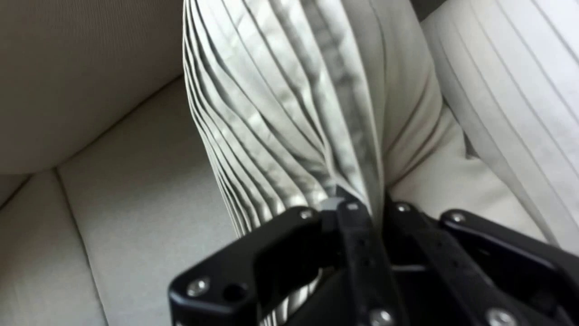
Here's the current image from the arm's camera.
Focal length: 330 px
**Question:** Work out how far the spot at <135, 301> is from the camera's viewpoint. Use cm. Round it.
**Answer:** 54 centimeters from the camera.

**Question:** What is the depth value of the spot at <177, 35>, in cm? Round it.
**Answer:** About 37 centimeters from the camera.

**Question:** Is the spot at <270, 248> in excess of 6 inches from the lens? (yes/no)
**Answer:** no

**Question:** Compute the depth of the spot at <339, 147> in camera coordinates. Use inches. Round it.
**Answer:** I'd estimate 6 inches.

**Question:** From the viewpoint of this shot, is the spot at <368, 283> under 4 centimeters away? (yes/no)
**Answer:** no

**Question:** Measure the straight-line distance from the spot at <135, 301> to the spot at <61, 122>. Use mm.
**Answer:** It's about 298 millimeters.

